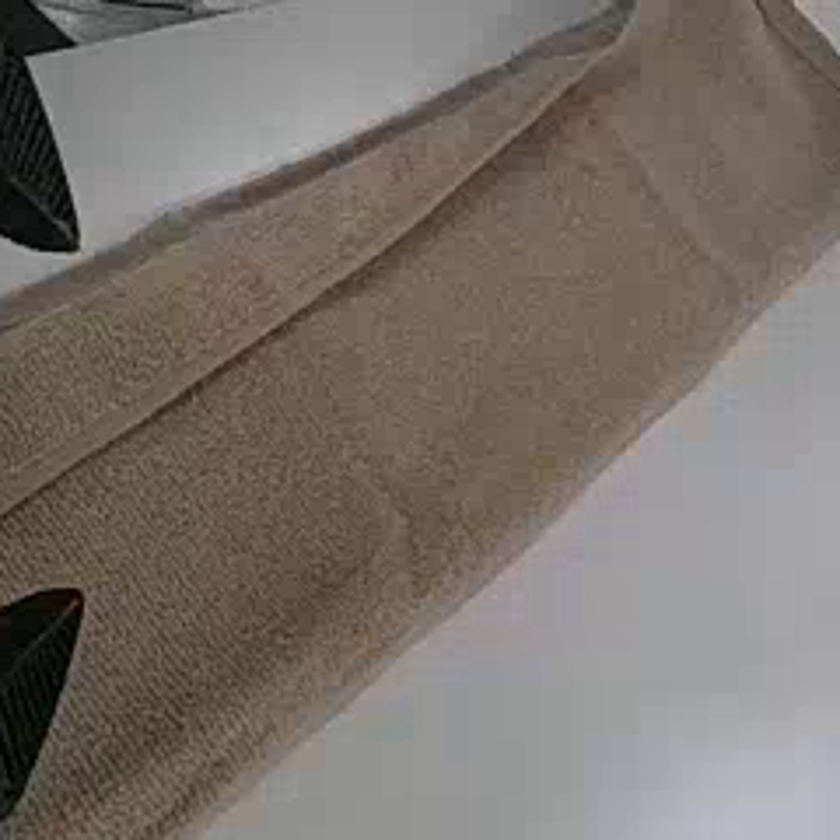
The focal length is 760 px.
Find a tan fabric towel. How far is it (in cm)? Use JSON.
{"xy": [253, 432], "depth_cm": 22.9}
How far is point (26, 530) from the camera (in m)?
0.197
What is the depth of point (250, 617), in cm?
20.9
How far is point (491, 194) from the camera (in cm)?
30.0
